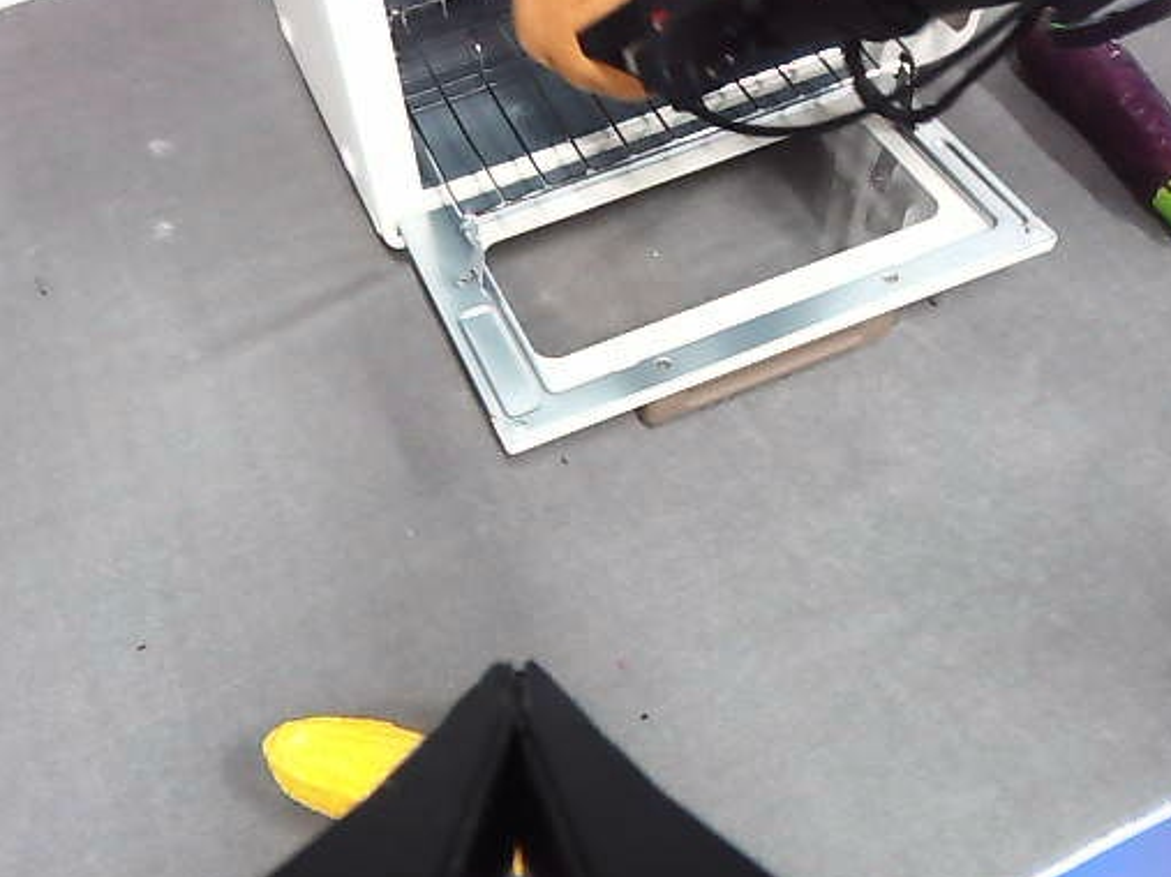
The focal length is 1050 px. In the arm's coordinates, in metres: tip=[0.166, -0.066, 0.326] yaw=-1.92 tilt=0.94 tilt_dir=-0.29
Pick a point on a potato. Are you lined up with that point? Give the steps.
Potato: at (571, 19)
Going straight down, the gripper lands: below the picture
Error right in the picture ≈ 0.013 m
Error up in the picture ≈ 0.405 m
Picture right, in the arm's axes = (cos(yaw), sin(yaw)) = (cos(-1.92), sin(-1.92)) = (-0.342, -0.940)
Picture up, in the arm's axes = (-sin(yaw), cos(yaw)) = (0.940, -0.342)
Move = error right × picture right + error up × picture up = 0.013 × (-0.342, -0.940) + 0.405 × (0.940, -0.342) = (0.376, -0.151) m
New position = tip + move = (0.166, -0.066) + (0.376, -0.151) = (0.542, -0.217) m
Distance to move = √(0.376² + (-0.151)²) = 0.405 m
Lined up (within 0.02 m)? 0.405 ≥ 0.02, so no
